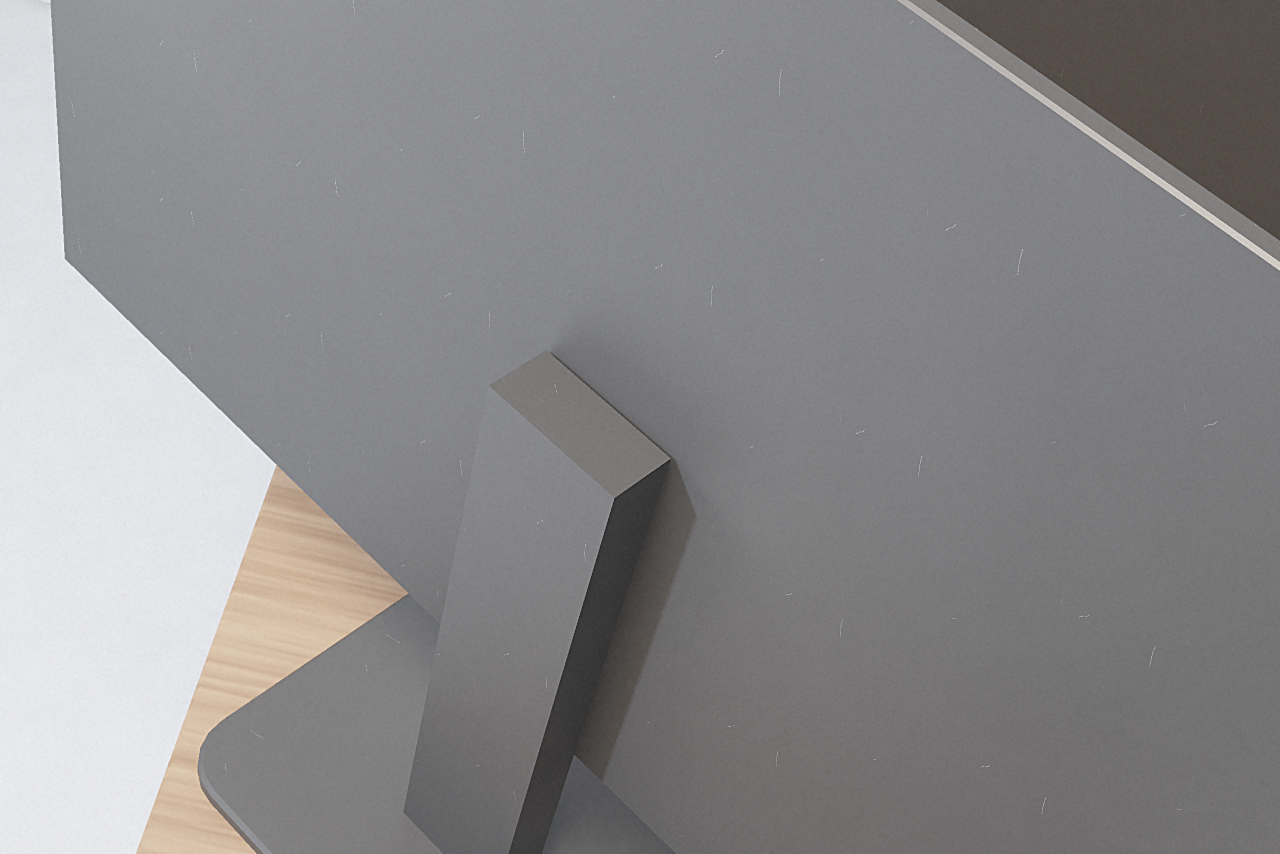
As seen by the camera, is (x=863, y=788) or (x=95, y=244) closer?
(x=863, y=788)

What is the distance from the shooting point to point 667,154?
0.499 m

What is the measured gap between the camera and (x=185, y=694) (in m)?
1.760

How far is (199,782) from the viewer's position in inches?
30.24

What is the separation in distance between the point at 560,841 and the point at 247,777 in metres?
0.133

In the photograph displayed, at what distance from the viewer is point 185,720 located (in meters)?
0.787

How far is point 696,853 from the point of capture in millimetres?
667

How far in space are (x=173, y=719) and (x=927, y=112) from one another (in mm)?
1449

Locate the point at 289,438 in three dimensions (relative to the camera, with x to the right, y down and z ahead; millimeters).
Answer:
(-140, 5, 737)

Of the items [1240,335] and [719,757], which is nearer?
[1240,335]

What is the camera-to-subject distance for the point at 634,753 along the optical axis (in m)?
0.664

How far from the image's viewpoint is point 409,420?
0.664 metres

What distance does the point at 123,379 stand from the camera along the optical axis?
6.537ft

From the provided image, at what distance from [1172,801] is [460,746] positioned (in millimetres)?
302

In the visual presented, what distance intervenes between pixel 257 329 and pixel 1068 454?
1.207 feet

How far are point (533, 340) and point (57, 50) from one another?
0.866ft

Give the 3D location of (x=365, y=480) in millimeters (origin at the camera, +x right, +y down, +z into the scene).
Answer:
(-106, 21, 709)

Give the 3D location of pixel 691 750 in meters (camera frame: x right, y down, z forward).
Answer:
(0.018, 0.112, 0.636)

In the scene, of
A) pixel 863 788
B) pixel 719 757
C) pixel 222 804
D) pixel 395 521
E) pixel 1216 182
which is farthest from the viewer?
pixel 1216 182

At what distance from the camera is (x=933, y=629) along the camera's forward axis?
0.515 metres

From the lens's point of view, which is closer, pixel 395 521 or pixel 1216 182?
pixel 395 521

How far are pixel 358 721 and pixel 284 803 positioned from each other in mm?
50

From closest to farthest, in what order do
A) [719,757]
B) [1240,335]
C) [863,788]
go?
[1240,335] < [863,788] < [719,757]
